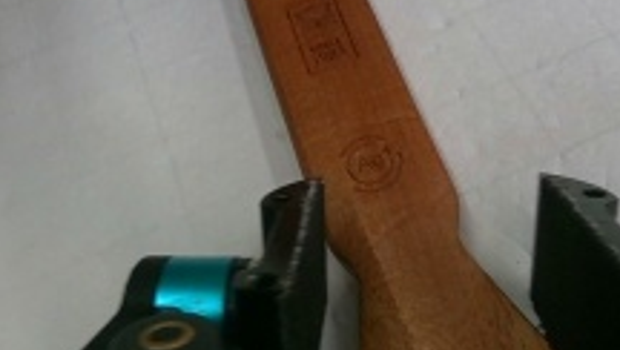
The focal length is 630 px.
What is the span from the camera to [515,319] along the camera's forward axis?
0.284 feet

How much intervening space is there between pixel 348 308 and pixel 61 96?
0.296ft

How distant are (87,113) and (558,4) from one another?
10.7 centimetres

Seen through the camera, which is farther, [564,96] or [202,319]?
[564,96]

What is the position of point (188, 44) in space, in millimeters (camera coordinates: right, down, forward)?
(-28, -30, 150)

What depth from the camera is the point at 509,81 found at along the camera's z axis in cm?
12.7

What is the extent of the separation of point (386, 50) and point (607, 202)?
0.063 metres

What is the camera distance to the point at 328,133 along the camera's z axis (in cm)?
10.9

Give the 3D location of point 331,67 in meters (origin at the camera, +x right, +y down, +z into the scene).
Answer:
(0.005, -0.022, 0.130)

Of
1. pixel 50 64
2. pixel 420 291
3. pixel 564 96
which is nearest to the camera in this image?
pixel 420 291

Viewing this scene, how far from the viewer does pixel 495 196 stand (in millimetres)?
115

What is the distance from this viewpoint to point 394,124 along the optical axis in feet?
0.351

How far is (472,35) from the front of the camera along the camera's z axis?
0.440 ft

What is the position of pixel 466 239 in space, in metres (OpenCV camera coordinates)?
(0.029, 0.012, 0.111)

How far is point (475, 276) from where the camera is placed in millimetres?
90

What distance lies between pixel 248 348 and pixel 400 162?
0.151 ft

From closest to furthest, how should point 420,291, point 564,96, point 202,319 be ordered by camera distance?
point 202,319, point 420,291, point 564,96

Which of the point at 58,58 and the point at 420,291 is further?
the point at 58,58

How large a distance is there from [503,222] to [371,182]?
0.097ft

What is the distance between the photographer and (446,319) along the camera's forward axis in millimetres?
87

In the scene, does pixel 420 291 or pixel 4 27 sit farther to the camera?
pixel 4 27

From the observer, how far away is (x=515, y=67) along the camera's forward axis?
0.421 ft
